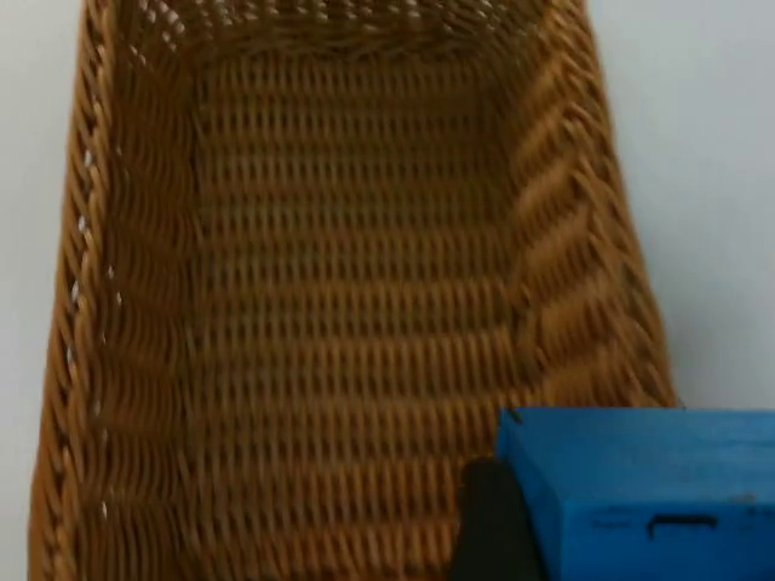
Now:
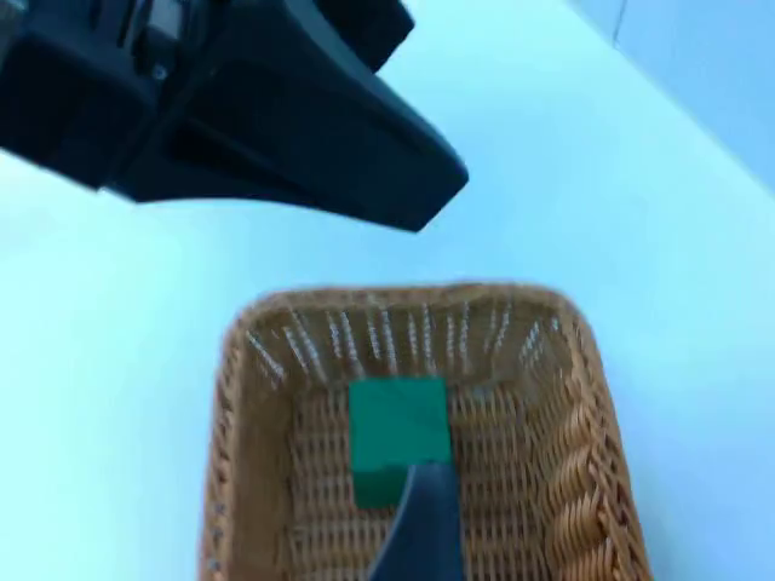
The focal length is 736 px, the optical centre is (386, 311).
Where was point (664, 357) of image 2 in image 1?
[653, 31]
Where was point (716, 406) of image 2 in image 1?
[708, 86]
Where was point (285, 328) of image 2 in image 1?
out of view
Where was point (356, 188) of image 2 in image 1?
moved
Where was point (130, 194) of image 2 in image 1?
moved
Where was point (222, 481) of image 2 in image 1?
[93, 128]
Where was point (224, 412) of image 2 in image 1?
[95, 47]
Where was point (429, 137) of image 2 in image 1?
moved
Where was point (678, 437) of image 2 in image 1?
[662, 120]
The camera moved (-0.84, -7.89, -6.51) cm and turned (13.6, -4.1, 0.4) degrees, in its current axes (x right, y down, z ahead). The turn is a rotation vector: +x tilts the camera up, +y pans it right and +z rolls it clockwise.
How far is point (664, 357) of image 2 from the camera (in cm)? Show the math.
Match in image 1: (653, 31)
Lens distortion: small
Without the rotation = (653, 31) rotated by (-13.6, 4.1, -0.4) degrees = (695, 211)
Parallax in y = 211 − 357 = -146 px
Pixels from centre = 211 − 311 = -100 px
Depth = (focal length × move down − pixels from centre × move ahead) ÷ parallax = (736 × (-7.89) − (-100) × (-6.51)) ÷ (-146) = (-5807.04 − 651) ÷ (-146) = -6458.04 ÷ (-146) = 44.2 cm
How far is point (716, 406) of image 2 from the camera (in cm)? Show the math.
Match in image 1: (708, 86)
Lens distortion: small
Without the rotation = (708, 86) rotated by (-13.6, 4.1, -0.4) degrees = (756, 261)
Parallax in y = 261 − 406 = -145 px
Pixels from centre = 261 − 311 = -50 px
Depth = (focal length × move down − pixels from centre × move ahead) ÷ parallax = (736 × (-7.89) − (-50) × (-6.51)) ÷ (-145) = (-5807.04 − 325.5) ÷ (-145) = -6132.54 ÷ (-145) = 42.3 cm
